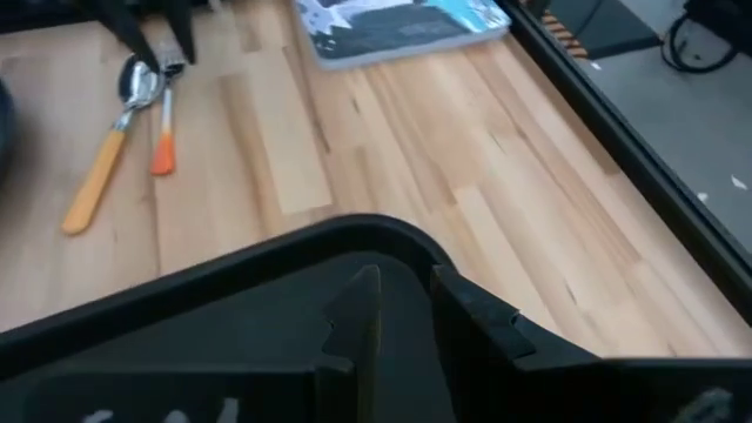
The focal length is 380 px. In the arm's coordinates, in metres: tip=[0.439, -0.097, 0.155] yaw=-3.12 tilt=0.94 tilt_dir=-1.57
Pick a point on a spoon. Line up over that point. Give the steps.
Spoon: pixel (107, 159)
Where the gripper would land: (383, 380)
Offset right in the picture ≈ -0.228 m
Offset up in the picture ≈ 0.166 m
Picture right, in the arm's axes = (cos(yaw), sin(yaw)) = (cos(-3.12), sin(-3.12)) = (-1.000, -0.022)
Picture up, in the arm's axes = (-sin(yaw), cos(yaw)) = (0.022, -1.000)
Move = offset right * picture right + offset up * picture up = -0.228 * (-1.000, -0.022) + 0.166 * (0.022, -1.000) = (0.232, -0.161) m
Target = tip + move = (0.439, -0.097) + (0.232, -0.161) = (0.671, -0.258) m
Distance to move = sqrt(0.232^2 + (-0.161)^2) = 0.282 m
Lined up to begin with (within 0.02 m)? 0.282 >= 0.02, so no
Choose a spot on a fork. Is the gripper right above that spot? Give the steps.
Fork: pixel (165, 141)
Where the gripper would land: (383, 380)
Offset right in the picture ≈ -0.188 m
Offset up in the picture ≈ 0.189 m
Picture right, in the arm's axes = (cos(yaw), sin(yaw)) = (cos(-3.12), sin(-3.12)) = (-1.000, -0.022)
Picture up, in the arm's axes = (-sin(yaw), cos(yaw)) = (0.022, -1.000)
Move = offset right * picture right + offset up * picture up = -0.188 * (-1.000, -0.022) + 0.189 * (0.022, -1.000) = (0.192, -0.185) m
Target = tip + move = (0.439, -0.097) + (0.192, -0.185) = (0.631, -0.282) m
Distance to move = sqrt(0.192^2 + (-0.185)^2) = 0.267 m
Lined up (within 0.02 m)? 0.267 >= 0.02, so no
